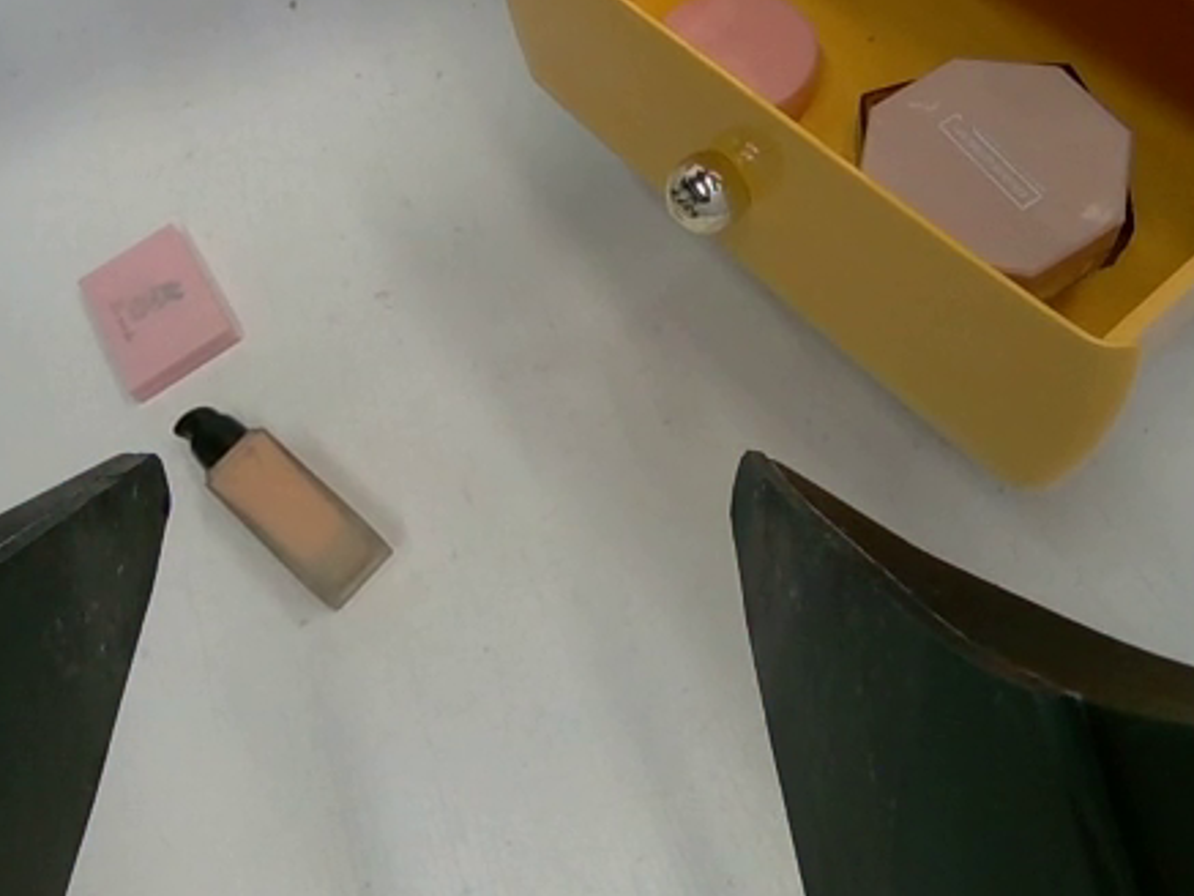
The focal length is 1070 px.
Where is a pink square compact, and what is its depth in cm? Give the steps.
Location: (159, 307)
Edges: (102, 346), (211, 278)
Size in pixels = √((211 - 102)² + (346 - 278)²) = 128 px
Real size ≈ 5.8 cm
Depth = focal length × real size / size in pixels = 1070 × 5.8 / 128 = 48.5 cm
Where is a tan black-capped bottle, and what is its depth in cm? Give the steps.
Location: (288, 514)
Edges: (245, 527), (305, 467)
Size in pixels = √((305 - 245)² + (527 - 467)²) = 85 px
Real size ≈ 3.1 cm
Depth = focal length × real size / size in pixels = 1070 × 3.1 / 85 = 39.0 cm
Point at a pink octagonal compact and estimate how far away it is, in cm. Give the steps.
Location: (998, 165)
Edges: (911, 82), (1118, 234)
Size in pixels = √((1118 - 911)² + (234 - 82)²) = 257 px
Real size ≈ 6.5 cm
Depth = focal length × real size / size in pixels = 1070 × 6.5 / 257 = 27.1 cm
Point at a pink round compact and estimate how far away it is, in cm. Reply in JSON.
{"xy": [744, 47], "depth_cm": 34.2}
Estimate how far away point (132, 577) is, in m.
0.139
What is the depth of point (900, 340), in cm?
27.4
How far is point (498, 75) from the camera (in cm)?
51.8
